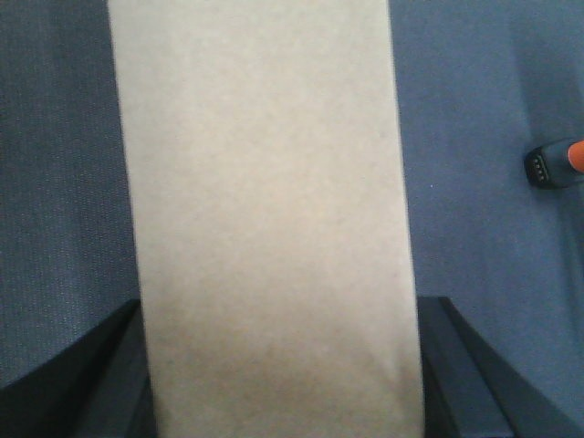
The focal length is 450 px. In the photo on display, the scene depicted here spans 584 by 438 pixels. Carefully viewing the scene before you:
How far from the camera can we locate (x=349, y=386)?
7.9 cm

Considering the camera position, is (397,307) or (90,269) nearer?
(397,307)

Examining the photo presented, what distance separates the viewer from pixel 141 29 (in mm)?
83

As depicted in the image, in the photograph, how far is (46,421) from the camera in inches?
2.37

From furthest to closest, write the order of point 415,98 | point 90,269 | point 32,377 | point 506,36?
point 506,36, point 415,98, point 90,269, point 32,377

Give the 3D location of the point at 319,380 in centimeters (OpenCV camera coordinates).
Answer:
(0.6, 3.1, 7.9)

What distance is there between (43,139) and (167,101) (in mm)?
238

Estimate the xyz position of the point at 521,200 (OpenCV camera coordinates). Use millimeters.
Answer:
(238, 0, 461)

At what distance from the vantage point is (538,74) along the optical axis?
0.497 m

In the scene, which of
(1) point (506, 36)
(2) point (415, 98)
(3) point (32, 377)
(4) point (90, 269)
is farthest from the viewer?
(1) point (506, 36)

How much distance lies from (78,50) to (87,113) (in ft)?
0.138

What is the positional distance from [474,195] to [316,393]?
397 mm

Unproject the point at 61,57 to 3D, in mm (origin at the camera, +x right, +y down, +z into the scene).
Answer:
(-143, -92, 292)

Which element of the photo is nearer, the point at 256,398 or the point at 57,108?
the point at 256,398

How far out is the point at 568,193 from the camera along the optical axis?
495mm

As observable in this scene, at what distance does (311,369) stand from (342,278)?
0.64 inches

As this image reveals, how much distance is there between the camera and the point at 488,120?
454mm

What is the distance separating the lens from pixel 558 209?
0.485 meters

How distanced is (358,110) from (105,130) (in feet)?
0.826

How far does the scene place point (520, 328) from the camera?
44.0 cm

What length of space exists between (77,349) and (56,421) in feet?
0.061

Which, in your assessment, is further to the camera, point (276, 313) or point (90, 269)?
point (90, 269)

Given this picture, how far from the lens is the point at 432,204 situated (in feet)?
1.345
